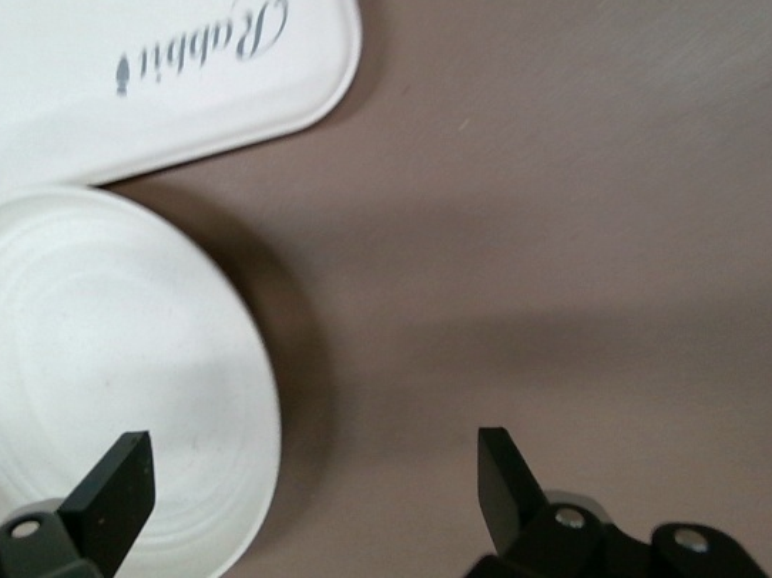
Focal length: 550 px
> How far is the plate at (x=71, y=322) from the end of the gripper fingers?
I estimate 16.2 cm.
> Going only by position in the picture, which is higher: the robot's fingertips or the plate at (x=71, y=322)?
In the picture, the plate at (x=71, y=322) appears higher than the robot's fingertips.
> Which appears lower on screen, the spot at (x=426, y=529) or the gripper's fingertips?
The spot at (x=426, y=529) is lower in the photo.
